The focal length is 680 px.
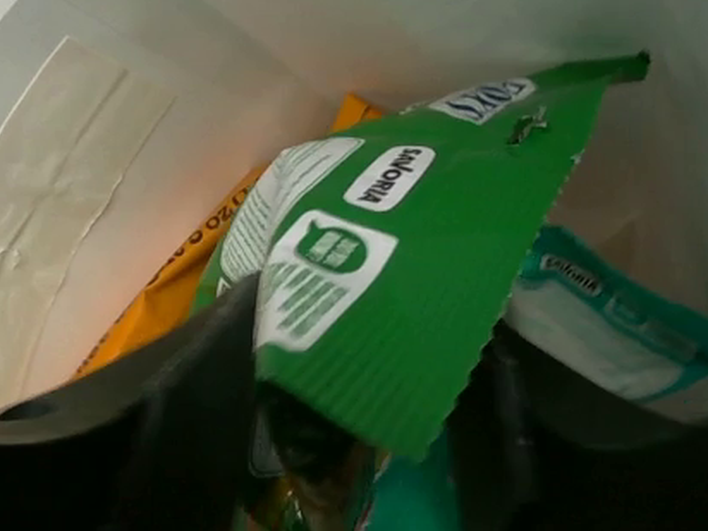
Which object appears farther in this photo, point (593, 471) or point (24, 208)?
point (24, 208)

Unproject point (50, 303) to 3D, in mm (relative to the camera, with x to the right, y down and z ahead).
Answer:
(-177, 22, 402)

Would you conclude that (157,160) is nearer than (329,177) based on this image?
No

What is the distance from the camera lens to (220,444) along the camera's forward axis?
113 millimetres

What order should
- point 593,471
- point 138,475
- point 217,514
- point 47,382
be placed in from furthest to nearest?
point 47,382
point 217,514
point 138,475
point 593,471

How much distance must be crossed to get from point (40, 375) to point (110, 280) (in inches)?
2.62

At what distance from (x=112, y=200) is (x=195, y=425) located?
33.6 centimetres

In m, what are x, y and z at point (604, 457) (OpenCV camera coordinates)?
(0.017, 0.013, 0.046)

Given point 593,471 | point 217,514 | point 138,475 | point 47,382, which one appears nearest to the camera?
point 593,471

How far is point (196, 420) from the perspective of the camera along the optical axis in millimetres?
99

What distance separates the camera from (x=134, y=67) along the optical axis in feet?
1.35

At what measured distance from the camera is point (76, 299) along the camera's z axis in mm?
400

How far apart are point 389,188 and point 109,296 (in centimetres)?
31.3

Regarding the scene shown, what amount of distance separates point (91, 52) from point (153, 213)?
0.372 feet

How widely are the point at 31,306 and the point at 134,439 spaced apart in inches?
14.46

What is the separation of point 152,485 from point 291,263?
4.4 cm

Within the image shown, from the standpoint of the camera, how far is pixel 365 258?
10.8 centimetres

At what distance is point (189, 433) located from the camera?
9.5 centimetres

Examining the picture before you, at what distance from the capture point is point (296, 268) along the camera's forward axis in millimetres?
112

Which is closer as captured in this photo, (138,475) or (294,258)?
(138,475)

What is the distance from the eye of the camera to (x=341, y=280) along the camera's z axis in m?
0.11

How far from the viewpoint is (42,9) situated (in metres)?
0.42

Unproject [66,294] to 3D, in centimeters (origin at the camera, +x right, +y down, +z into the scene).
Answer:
(-16.8, 1.7, 40.1)
